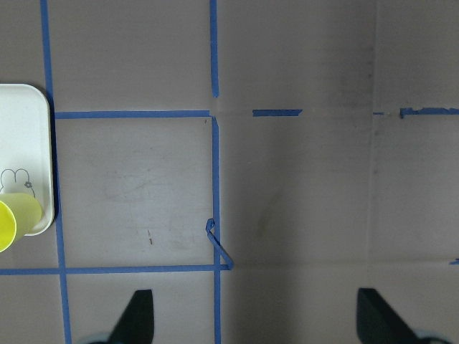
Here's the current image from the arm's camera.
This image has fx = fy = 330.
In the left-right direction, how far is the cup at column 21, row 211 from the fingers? left by 11 in
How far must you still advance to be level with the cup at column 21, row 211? roughly 11 in
